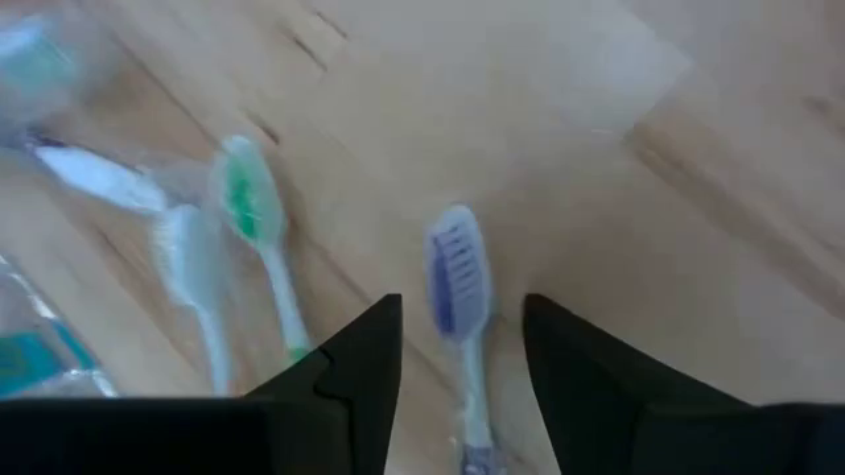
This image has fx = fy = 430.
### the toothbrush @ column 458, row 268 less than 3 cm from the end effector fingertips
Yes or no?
Yes.

